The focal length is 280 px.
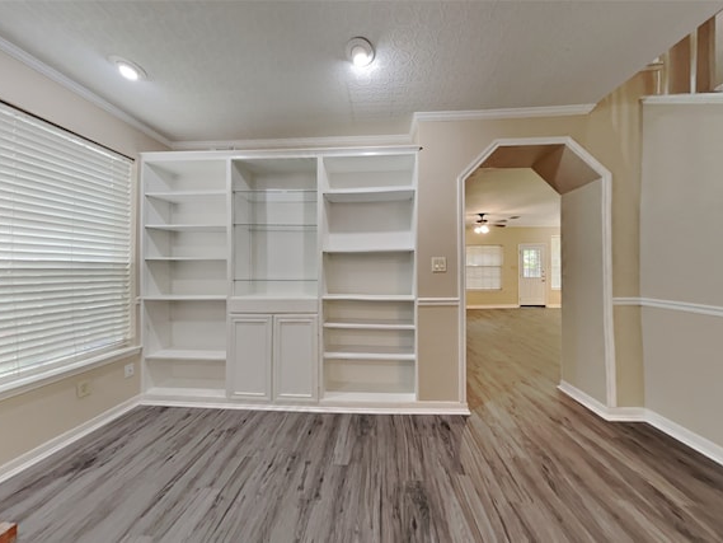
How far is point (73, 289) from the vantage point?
6.94ft

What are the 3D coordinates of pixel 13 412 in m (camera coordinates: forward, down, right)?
(1.74, 0.85, -2.11)

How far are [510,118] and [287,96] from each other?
1840 mm

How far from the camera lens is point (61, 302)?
2.04 metres

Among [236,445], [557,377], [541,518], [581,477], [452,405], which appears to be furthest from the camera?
[557,377]

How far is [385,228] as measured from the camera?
8.87ft

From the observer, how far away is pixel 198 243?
284 cm

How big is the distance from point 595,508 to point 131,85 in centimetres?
394

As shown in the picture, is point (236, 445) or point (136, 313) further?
point (136, 313)

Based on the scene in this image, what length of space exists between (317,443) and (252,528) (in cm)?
67

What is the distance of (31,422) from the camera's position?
1818 mm

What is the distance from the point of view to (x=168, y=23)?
1.55 metres

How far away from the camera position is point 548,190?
4753 millimetres

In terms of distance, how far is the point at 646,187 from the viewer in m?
2.13

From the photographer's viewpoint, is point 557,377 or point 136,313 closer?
point 136,313

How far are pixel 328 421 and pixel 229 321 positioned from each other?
122 cm

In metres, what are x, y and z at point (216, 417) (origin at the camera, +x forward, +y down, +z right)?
(2.33, 1.21, -1.20)

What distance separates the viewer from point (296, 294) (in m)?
2.70

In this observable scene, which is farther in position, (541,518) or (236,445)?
(236,445)

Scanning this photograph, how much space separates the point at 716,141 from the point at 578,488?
2339 mm

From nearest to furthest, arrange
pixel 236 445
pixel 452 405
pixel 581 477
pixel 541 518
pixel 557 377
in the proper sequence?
pixel 541 518 < pixel 581 477 < pixel 236 445 < pixel 452 405 < pixel 557 377

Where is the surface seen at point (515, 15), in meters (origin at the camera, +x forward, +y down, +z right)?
(1.44, -1.35, 0.82)

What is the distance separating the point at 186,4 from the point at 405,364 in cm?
287
